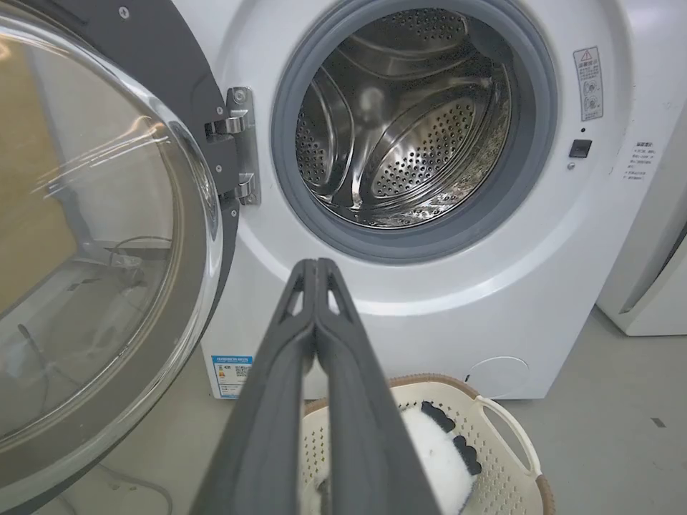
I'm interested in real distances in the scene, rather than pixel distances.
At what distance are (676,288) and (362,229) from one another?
730mm

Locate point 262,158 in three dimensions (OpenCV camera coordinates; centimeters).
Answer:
(-10.2, -12.2, 42.3)

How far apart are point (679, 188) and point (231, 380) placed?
3.044 feet

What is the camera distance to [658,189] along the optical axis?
0.732 m

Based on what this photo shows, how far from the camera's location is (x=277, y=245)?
1.594ft

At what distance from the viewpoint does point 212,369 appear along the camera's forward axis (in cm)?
58.7

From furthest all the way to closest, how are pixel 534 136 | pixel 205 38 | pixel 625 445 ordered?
1. pixel 625 445
2. pixel 534 136
3. pixel 205 38

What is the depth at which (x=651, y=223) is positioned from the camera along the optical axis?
29.81 inches

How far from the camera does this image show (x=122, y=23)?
0.231 m

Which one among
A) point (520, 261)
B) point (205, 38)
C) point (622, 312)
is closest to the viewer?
point (205, 38)

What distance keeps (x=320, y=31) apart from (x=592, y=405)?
31.41 inches

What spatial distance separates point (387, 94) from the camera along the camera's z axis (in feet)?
2.450

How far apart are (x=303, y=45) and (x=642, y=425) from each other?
85.2 cm

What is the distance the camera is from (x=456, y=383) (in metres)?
0.531

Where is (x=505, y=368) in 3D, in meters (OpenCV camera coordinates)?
(0.273, 0.190, 0.610)

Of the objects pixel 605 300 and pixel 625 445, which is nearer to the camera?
pixel 625 445

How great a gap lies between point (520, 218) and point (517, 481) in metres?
0.333

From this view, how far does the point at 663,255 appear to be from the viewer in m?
0.748

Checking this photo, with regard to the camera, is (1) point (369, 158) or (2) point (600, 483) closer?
(2) point (600, 483)

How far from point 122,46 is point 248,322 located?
39.1 cm

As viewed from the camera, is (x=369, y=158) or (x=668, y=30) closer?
(x=668, y=30)

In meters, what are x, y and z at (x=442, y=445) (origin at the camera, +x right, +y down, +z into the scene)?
(0.131, 0.253, 0.478)

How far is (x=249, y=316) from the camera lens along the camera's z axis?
526mm
